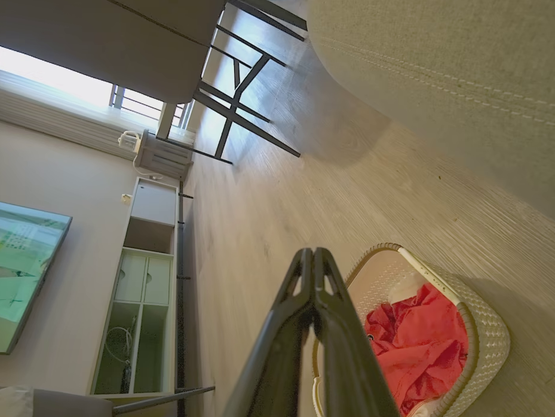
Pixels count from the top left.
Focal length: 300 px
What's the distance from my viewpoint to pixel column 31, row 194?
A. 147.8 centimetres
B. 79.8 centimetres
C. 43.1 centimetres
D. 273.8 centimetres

D

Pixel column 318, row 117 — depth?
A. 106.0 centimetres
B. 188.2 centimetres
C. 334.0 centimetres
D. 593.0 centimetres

A

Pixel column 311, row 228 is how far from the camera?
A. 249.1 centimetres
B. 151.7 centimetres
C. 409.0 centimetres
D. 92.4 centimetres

D

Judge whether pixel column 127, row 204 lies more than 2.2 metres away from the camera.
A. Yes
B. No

A

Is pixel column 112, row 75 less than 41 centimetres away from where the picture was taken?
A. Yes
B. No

B

